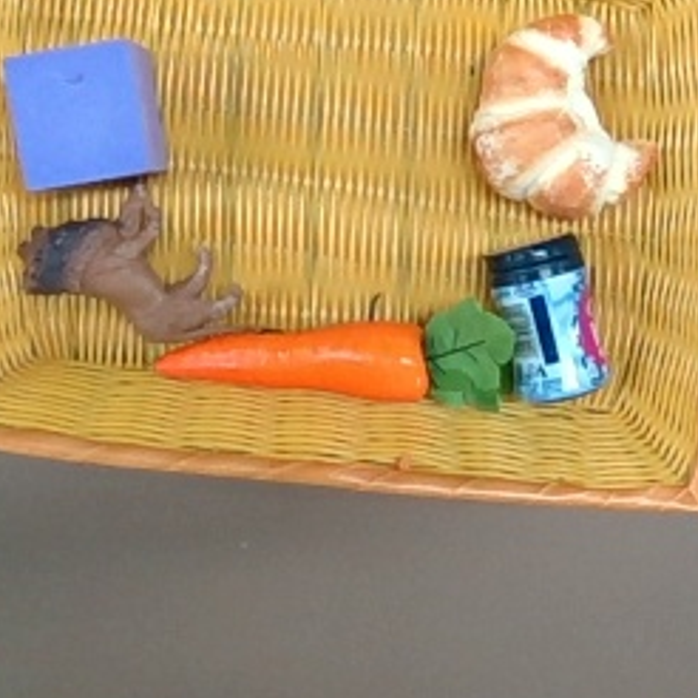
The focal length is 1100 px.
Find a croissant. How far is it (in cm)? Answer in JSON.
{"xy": [554, 117], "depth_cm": 51.9}
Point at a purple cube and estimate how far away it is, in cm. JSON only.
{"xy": [83, 117], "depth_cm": 49.7}
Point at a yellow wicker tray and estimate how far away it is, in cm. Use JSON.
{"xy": [330, 475], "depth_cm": 52.5}
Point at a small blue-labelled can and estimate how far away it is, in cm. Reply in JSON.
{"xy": [549, 322], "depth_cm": 53.5}
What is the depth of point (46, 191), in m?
0.554
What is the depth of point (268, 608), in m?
0.589
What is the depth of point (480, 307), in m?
0.542
